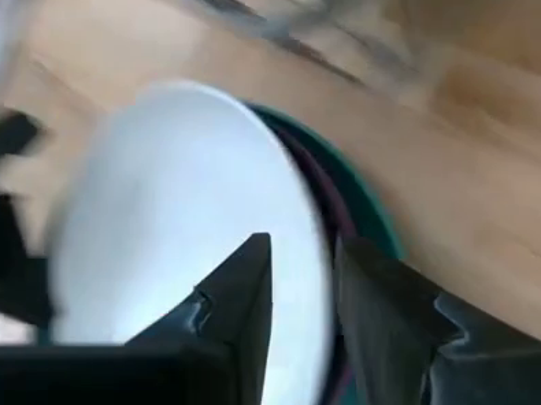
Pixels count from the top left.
### Compute the distance along the gripper's forward axis from the finger tips to the teal plate @ <371, 219>. Tell me briefly.
I'd say 9.2cm.

### Where does the teal plate @ <371, 219> sit, left or right, with respect to the gripper? Tell me briefly.
My answer: right.

